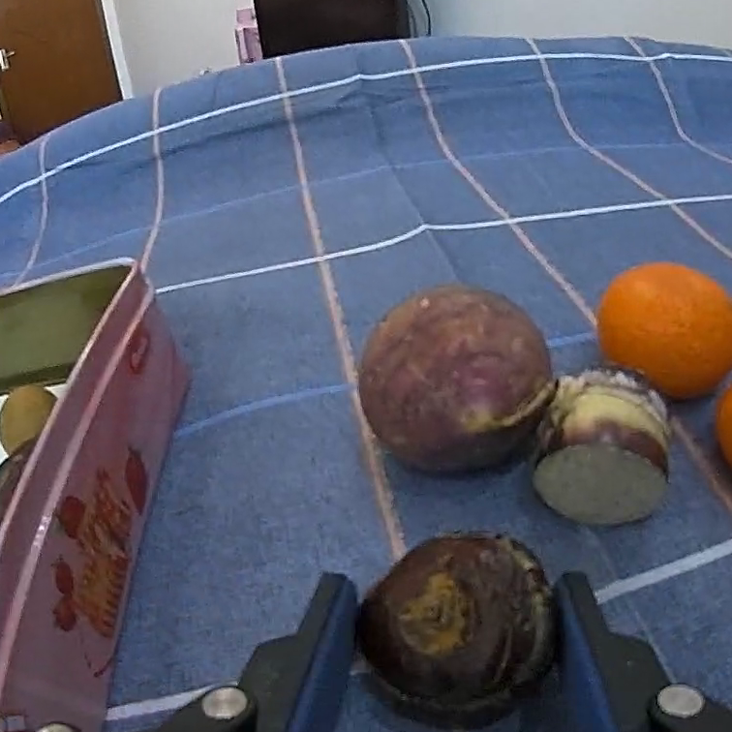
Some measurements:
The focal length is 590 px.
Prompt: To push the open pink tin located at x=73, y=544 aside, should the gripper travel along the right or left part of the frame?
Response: Left

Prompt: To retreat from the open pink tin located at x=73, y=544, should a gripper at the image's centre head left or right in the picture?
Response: Right

